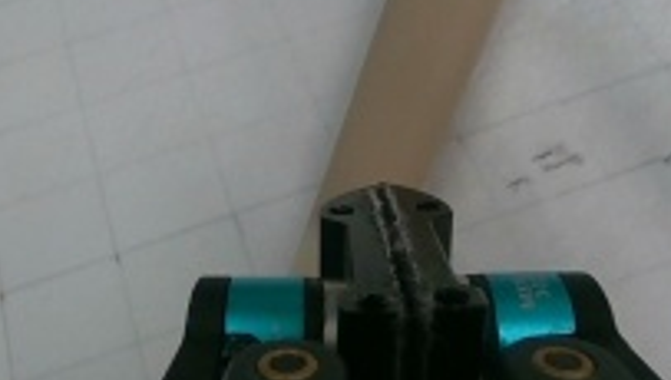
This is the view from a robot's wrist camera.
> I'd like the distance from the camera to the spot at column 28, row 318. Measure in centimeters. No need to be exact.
13 centimeters
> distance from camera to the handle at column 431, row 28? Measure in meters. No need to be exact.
0.15 meters
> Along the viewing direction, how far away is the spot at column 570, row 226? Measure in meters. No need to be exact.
0.14 meters
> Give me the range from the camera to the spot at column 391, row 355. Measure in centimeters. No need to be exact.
8 centimeters
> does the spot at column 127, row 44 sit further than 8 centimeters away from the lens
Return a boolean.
true
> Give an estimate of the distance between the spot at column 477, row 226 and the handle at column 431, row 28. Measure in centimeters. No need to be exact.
4 centimeters
